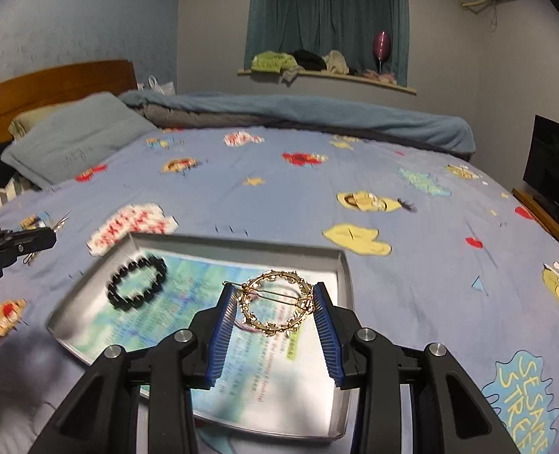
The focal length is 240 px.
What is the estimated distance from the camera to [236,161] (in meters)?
0.625

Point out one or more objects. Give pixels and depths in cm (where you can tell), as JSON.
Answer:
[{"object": "grey pillow", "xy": [76, 140], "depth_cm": 62.0}, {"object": "round gold wreath hair pin", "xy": [275, 306], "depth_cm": 23.4}, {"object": "blue cartoon-print sheet", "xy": [432, 249], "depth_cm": 31.1}, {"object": "grey tray", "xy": [344, 277], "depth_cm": 23.5}, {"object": "black bead bracelet", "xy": [136, 286]}]

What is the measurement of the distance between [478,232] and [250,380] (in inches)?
18.23

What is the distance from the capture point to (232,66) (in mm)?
1840

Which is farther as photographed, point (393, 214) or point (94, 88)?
point (94, 88)

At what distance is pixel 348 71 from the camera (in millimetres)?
1867

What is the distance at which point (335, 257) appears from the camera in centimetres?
26.0

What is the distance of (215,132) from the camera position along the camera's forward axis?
0.908 metres

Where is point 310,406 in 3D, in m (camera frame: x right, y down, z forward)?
(0.025, 0.137, 0.147)

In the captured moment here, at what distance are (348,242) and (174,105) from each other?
1.122 meters

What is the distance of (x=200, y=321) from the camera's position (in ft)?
0.276

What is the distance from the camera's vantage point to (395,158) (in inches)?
28.24

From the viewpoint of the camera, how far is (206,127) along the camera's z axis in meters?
1.003

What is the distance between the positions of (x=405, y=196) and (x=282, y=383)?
445 mm

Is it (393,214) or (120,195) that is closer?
(393,214)

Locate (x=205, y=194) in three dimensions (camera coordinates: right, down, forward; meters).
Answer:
(-0.147, -0.065, 0.461)

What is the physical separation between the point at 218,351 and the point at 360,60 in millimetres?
2907

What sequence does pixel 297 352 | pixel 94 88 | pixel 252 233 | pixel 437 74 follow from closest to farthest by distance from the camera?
pixel 297 352 → pixel 252 233 → pixel 94 88 → pixel 437 74
